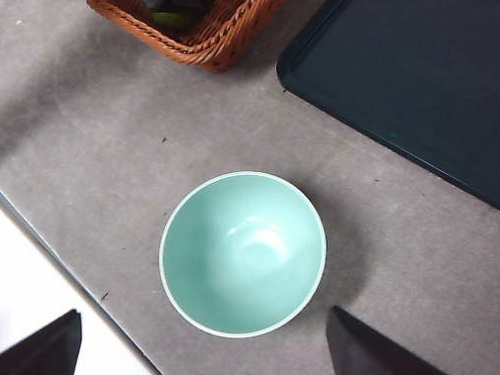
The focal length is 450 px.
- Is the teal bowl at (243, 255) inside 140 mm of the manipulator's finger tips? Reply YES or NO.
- NO
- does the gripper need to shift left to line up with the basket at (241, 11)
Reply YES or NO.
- NO
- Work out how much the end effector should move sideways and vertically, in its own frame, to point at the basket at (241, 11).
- right by 31 mm, up by 96 mm
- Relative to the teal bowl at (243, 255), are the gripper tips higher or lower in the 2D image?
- lower
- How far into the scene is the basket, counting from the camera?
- 374 mm
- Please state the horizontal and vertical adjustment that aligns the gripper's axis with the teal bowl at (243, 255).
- right by 32 mm, down by 91 mm
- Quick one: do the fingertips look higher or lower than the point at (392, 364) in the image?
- higher
